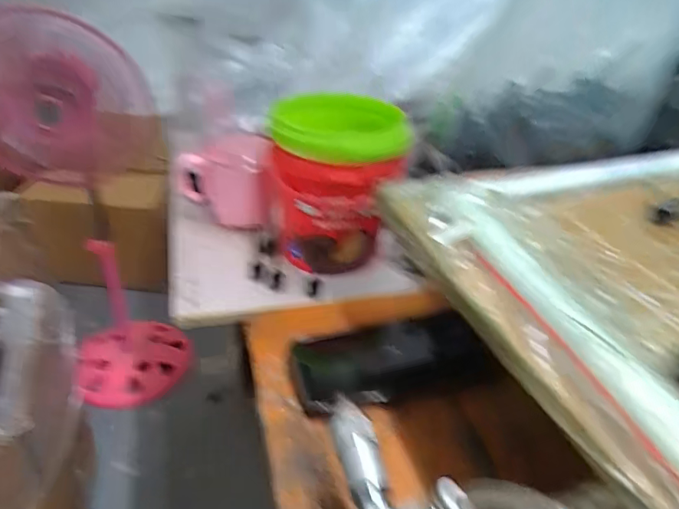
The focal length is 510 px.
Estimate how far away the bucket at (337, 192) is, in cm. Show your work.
Opposite edges: (340, 93), (340, 274)
Physical size ≈ 18.5 cm
Size in pixels = 274 - 93 = 181 px
Distance = focal length × physical size / size in pixels = 510 × 18.5 / 181 = 52.1 cm
